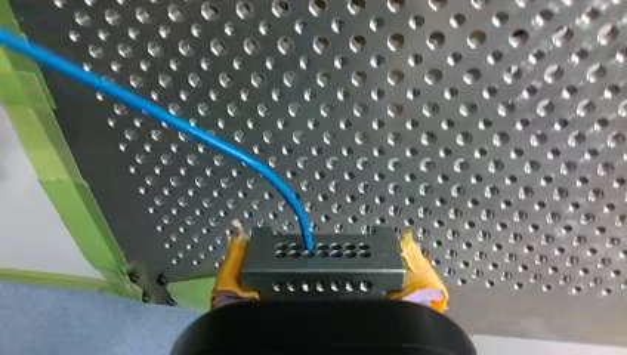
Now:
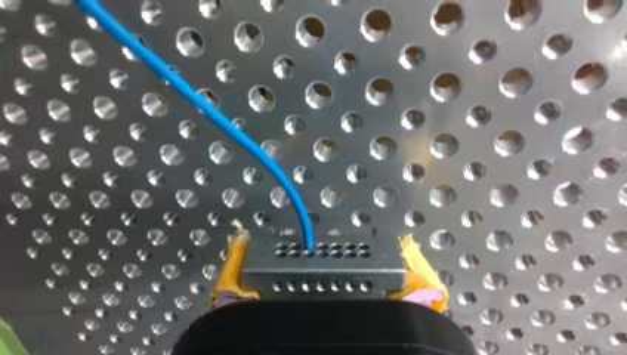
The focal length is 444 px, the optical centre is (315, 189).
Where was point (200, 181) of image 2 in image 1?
[235, 65]
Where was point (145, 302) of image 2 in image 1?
[191, 161]
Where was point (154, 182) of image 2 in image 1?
[204, 66]
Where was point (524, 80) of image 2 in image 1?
out of view
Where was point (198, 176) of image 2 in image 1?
[234, 62]
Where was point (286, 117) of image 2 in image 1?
[294, 19]
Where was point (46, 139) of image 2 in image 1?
[130, 34]
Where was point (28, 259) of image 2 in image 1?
[108, 127]
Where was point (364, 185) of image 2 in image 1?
[345, 68]
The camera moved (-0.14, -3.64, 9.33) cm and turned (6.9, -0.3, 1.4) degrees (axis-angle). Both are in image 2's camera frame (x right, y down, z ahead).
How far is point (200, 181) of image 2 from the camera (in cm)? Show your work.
Same point in image 1: (235, 65)
Lens distortion: small
Without the rotation = (235, 65) rotated by (-6.9, 0.3, -1.4) degrees = (237, 123)
Disparity in y = 123 - 181 = -58 px
Pixels from centre = 123 - 189 = -66 px
Depth = (focal length * move down - pixels from centre * move ahead) / disparity = (444 * (-3.64) - (-66) * 9.33) / (-58) = (-1616.16 - (-615.78)) / (-58) = -1000.38 / (-58) = 17.2 cm
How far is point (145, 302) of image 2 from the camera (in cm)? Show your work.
Same point in image 1: (191, 161)
Lens distortion: small
Without the rotation = (191, 161) rotated by (-6.9, 0.3, -1.4) degrees = (194, 218)
Disparity in y = 218 - 302 = -84 px
Pixels from centre = 218 - 189 = 29 px
Depth = (focal length * move down - pixels from centre * move ahead) / disparity = (444 * (-3.64) - 29 * 9.33) / (-84) = (-1616.16 - 270.57) / (-84) = -1886.73 / (-84) = 22.5 cm
